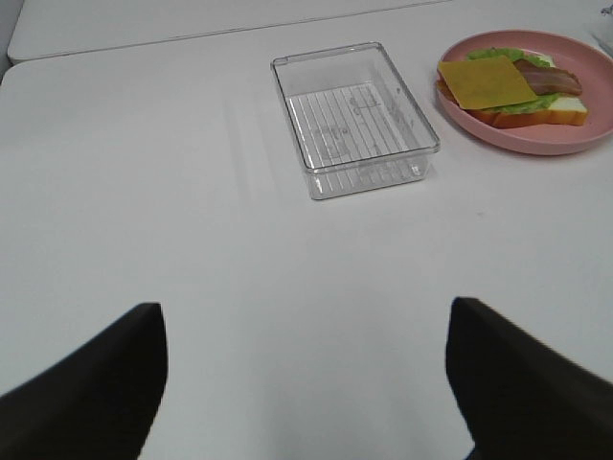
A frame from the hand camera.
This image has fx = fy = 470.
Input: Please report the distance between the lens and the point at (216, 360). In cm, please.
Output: 37
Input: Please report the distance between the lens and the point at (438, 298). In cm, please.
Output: 40
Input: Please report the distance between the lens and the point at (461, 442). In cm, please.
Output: 33
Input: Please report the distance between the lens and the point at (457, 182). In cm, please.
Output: 48
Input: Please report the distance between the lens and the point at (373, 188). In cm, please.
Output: 48
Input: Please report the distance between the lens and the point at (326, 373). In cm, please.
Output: 36
